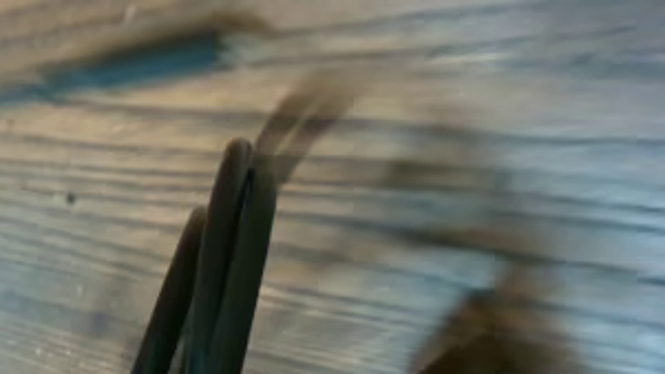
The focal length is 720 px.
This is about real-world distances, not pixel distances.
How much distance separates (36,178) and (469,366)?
119 millimetres

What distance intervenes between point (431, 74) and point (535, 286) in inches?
1.68

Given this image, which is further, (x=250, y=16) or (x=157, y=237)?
(x=157, y=237)

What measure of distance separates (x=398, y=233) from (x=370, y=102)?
0.03 m

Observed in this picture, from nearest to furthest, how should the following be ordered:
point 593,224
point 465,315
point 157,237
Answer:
point 593,224
point 465,315
point 157,237

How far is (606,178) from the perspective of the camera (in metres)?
0.12

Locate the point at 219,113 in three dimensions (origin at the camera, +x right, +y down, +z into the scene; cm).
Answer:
(-2.3, -1.5, 14.7)

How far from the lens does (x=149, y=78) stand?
0.15 meters

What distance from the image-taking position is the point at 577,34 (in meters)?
0.11

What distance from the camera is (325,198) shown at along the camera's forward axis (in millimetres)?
145

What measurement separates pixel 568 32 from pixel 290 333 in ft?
0.30

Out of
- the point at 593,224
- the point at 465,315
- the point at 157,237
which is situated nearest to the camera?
the point at 593,224

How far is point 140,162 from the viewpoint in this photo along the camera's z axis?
0.537 feet

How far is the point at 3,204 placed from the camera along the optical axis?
197 millimetres

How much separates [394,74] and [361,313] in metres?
0.06

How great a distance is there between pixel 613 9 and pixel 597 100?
0.044 ft

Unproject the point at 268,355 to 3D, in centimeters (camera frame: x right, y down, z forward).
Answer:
(-1.6, 4.2, 17.6)

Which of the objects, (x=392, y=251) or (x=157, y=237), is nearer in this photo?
(x=392, y=251)

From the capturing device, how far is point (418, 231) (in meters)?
0.14

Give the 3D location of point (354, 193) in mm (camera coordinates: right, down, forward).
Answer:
(4, 1, 142)

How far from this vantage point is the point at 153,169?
16.3 cm

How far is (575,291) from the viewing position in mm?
131
